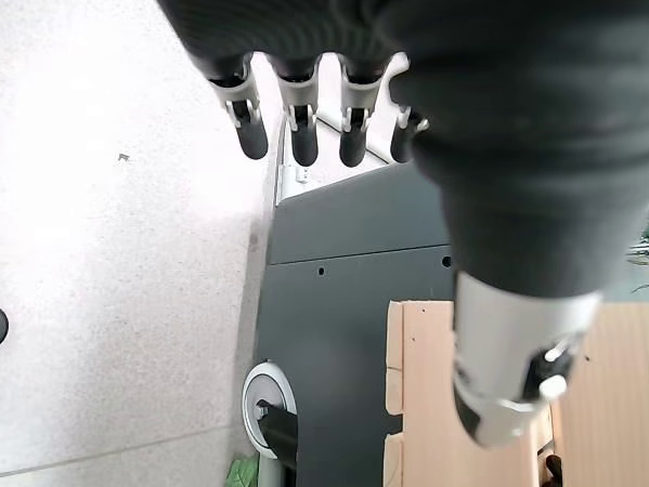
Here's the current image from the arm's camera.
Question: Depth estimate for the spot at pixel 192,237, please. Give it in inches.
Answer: I'd say 23 inches.

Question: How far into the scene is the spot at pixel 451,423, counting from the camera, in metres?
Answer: Maybe 0.15 metres.

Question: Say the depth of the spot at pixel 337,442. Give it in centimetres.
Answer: Roughly 40 centimetres.

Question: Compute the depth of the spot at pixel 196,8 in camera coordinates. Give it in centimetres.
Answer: About 7 centimetres.

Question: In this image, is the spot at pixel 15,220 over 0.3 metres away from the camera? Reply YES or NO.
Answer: YES

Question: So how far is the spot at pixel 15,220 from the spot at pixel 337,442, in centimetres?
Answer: About 50 centimetres apart.

